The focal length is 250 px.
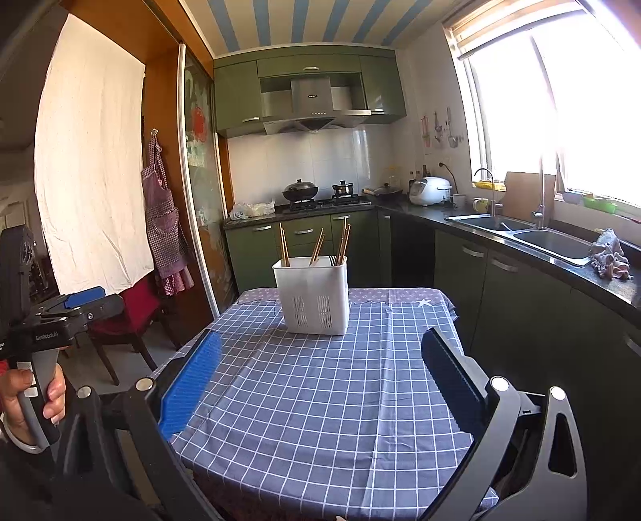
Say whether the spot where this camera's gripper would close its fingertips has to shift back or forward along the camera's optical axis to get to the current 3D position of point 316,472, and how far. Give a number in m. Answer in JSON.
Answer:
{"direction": "forward", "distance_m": 0.093}

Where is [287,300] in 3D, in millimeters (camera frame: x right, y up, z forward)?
(-64, -74, 505)

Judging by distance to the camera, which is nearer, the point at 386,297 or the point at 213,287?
the point at 386,297

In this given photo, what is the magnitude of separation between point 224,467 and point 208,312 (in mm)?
1424

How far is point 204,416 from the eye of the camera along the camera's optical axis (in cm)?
31.3

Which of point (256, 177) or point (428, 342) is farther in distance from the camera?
point (256, 177)

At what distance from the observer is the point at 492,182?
115.5 centimetres

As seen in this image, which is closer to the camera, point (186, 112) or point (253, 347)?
point (253, 347)

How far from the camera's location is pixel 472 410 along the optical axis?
60 millimetres

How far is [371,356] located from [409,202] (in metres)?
1.695

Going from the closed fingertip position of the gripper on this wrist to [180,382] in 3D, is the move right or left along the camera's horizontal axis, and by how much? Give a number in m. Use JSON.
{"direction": "left", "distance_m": 0.051}

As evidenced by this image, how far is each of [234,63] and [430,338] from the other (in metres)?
2.488

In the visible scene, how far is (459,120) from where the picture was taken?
4.472 feet

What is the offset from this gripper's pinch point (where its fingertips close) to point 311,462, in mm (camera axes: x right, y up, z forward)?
(-10, -212, 108)

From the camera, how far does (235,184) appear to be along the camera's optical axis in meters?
2.294

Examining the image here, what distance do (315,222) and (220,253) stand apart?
79.6 cm

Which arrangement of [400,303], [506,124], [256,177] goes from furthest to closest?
1. [256,177]
2. [506,124]
3. [400,303]

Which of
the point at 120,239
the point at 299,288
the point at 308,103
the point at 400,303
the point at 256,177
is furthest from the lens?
the point at 256,177

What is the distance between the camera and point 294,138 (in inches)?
87.84

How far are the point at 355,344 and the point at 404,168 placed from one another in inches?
87.26

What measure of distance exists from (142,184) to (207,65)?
1.227m

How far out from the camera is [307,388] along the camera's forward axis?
1.224 ft

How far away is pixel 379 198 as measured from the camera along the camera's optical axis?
7.163 feet

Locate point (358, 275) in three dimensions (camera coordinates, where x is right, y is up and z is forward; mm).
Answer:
(364, -95, 2200)

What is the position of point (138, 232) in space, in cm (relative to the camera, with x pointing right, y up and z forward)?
(-101.5, 18.2, 111.4)

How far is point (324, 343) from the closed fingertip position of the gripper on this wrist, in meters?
0.380

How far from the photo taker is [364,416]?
0.991ft
